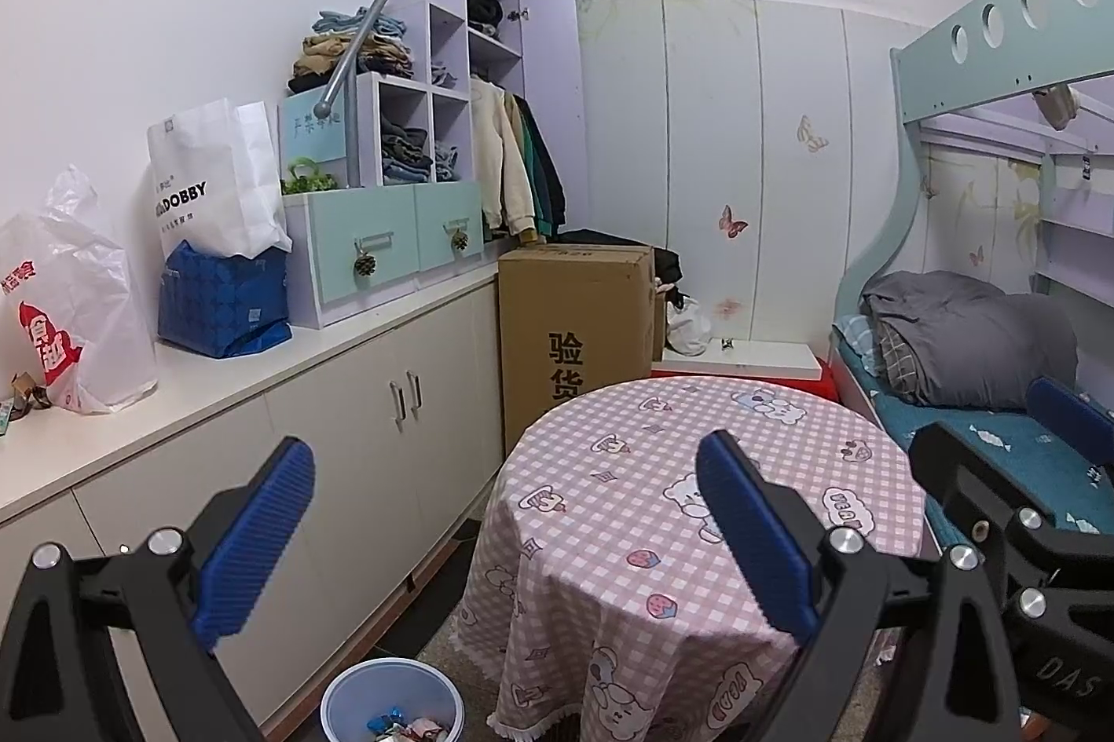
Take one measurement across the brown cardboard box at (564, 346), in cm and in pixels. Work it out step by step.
Physical span ≈ 47.2 cm
Edges: (501, 349), (652, 343)
Span in the image = √((652 - 501)² + (349 - 343)²) = 151 px
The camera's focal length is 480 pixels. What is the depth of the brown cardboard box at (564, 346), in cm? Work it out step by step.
Depth = focal length × physical span / span in the image = 480 × 47.2 / 151 = 150.0 cm
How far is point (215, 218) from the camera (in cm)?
79.1
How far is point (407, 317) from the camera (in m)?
1.114
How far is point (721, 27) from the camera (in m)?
1.613
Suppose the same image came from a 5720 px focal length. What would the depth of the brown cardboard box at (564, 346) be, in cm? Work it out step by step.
Depth = focal length × physical span / span in the image = 5720 × 47.2 / 151 = 1788.0 cm
